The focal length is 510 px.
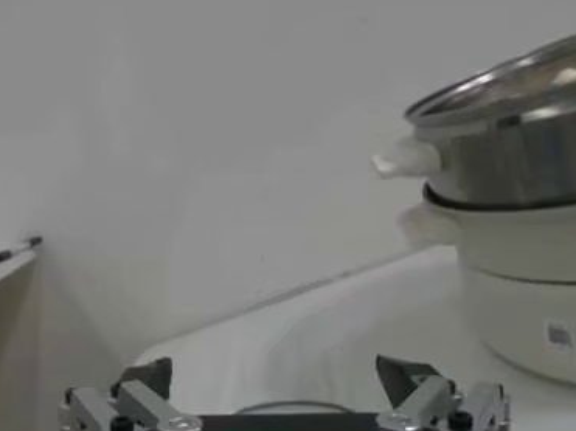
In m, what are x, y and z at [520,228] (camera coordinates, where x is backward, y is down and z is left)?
(-0.343, 0.009, -0.149)

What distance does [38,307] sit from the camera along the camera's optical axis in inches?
30.31

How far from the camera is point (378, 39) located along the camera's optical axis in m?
0.696

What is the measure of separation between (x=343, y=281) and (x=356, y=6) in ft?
1.223

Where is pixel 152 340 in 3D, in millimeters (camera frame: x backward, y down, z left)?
(-792, 199, 217)

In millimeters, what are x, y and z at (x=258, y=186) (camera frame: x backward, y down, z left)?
(-738, -40, 44)

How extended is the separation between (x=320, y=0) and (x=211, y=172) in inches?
10.46

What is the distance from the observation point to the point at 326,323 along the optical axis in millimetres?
649

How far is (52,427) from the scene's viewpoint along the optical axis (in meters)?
0.820

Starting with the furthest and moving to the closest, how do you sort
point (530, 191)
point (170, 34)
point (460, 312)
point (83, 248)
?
point (83, 248), point (170, 34), point (460, 312), point (530, 191)

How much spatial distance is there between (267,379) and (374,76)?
16.42 inches

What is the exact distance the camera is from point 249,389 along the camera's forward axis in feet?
1.811

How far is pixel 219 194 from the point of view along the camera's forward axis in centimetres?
73.8

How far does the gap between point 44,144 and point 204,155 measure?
230 mm

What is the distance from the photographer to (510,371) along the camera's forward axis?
421mm

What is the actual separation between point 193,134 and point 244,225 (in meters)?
0.150

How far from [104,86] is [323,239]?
37.6 centimetres

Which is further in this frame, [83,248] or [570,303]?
[83,248]

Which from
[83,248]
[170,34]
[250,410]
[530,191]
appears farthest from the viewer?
[83,248]

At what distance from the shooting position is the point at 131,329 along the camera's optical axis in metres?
0.786

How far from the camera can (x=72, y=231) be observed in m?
0.743

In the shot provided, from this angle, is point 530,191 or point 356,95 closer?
point 530,191

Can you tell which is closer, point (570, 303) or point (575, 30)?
point (570, 303)
